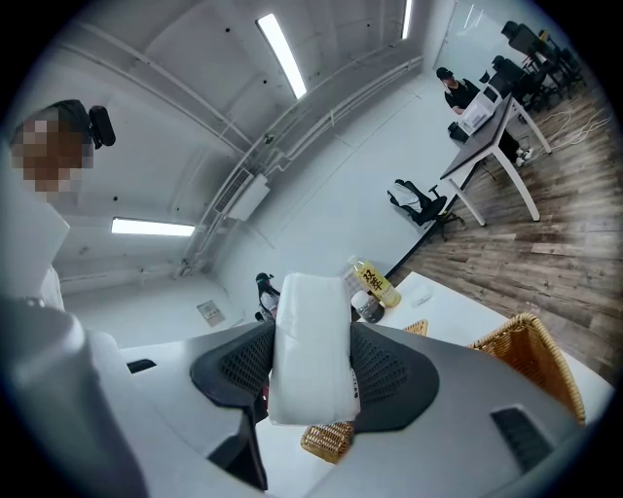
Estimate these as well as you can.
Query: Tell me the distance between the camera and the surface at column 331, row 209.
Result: Depth: 2.66m.
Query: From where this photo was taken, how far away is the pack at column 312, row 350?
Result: It's roughly 0.09m from the lens.
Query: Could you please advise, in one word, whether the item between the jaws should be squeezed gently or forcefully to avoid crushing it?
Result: Gently
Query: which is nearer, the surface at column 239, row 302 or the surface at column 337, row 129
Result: The surface at column 337, row 129 is nearer.
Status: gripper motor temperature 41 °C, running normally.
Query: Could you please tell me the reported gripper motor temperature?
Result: The gripper motor temperature is 41 °C.
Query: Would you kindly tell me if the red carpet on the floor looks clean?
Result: The floor is wood-look, not red carpet.
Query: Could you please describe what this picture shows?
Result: A gripper holds a white, soft-looking package above a white table with wicker baskets and a yellow bottle, in a room where people, desks and office chairs can be seen.
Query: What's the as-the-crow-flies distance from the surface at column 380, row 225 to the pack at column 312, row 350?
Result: Best guess: 2.72m.
